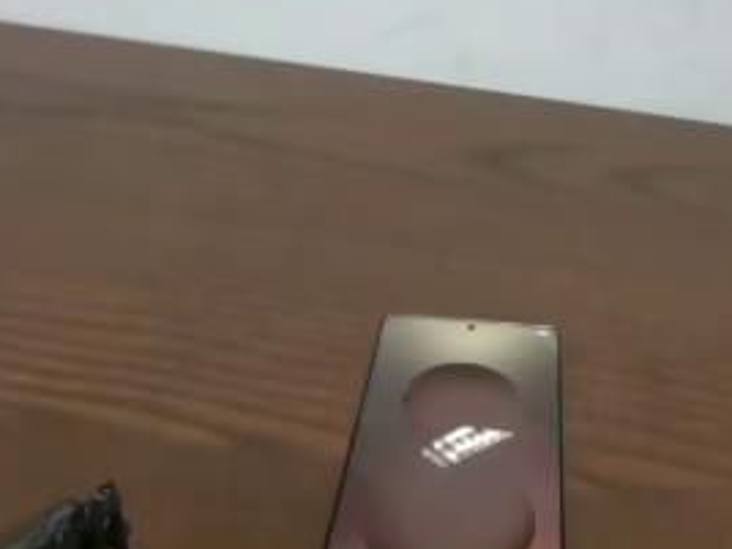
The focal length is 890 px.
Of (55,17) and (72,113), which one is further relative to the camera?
(55,17)

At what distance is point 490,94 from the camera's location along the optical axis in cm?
59.9

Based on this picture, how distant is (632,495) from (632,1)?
1.155 feet

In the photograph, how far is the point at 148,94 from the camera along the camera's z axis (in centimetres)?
56.8

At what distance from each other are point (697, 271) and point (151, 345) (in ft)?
0.842

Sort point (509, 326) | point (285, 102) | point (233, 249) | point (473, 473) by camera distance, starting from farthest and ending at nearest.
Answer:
point (285, 102) → point (233, 249) → point (509, 326) → point (473, 473)

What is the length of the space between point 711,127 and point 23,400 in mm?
446

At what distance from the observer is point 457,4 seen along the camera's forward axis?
56.6 centimetres

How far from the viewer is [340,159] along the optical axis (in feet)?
1.672

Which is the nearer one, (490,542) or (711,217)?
(490,542)

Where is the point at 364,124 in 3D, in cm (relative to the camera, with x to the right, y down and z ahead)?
(0.1, -9.2, 55.2)

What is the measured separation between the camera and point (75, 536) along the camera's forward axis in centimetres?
9.2

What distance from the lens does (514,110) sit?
0.579 m

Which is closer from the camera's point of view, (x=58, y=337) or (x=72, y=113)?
(x=58, y=337)

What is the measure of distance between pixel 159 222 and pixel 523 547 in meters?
0.250

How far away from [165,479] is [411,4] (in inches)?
14.33

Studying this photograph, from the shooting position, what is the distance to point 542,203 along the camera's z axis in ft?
1.578

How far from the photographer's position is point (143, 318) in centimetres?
39.0

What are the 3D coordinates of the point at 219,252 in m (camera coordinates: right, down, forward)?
(-0.064, -0.011, 0.431)

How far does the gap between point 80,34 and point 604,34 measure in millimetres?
352

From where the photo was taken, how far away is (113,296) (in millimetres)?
402

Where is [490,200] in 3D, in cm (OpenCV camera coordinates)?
(6.9, -4.0, 48.2)

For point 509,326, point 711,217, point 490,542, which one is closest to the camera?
point 490,542
